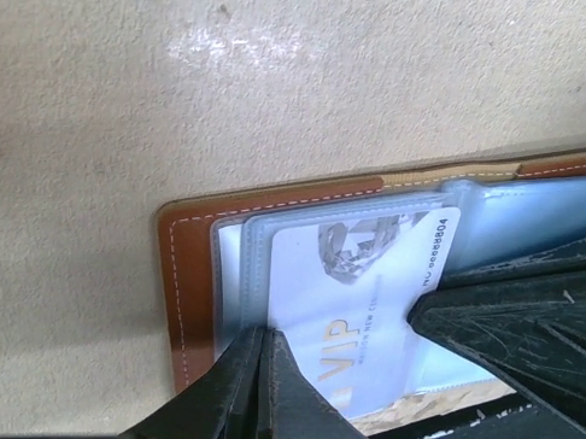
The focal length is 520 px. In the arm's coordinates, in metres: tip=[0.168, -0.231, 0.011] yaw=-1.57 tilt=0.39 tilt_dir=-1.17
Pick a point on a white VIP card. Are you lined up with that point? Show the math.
White VIP card: pixel (349, 309)
Spot straight below the gripper: (251, 316)
Gap right in the image ≈ 0.028 m
Gap up in the image ≈ 0.002 m
Image right, in the arm's axes = (cos(yaw), sin(yaw)) = (cos(-1.57), sin(-1.57)) = (0.001, -1.000)
Image up, in the arm's axes = (-sin(yaw), cos(yaw)) = (1.000, 0.001)
Move = gap right × image right + gap up × image up = 0.028 × (0.001, -1.000) + 0.002 × (1.000, 0.001) = (0.002, -0.028) m
Target = tip + move = (0.168, -0.231) + (0.002, -0.028) = (0.170, -0.259) m
Distance to move = √(0.002² + (-0.028)²) = 0.028 m
Lined up (within 0.02 m)? 0.028 ≥ 0.02, so no
